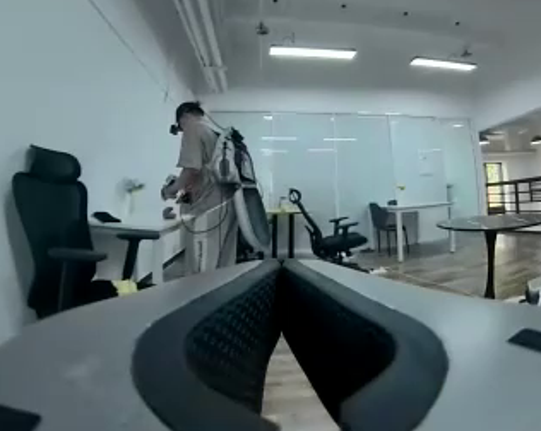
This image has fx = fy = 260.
Along the camera's viewing axis, point 451,36 is 303 cm out.
Point 350,141 lies at roughly 414 cm from the camera.
The distance from the camera to point 108,195 is 179 cm.
The camera is separated from point 321,221 by 419 cm.
The distance from point 231,168 to point 451,36 is 438 cm.
The estimated distance from point 394,209 to point 321,221 is 121 cm.
The depth of point 394,209 is 334 cm.
Relative to the camera, point 231,168 sits at a depth of 156 cm.
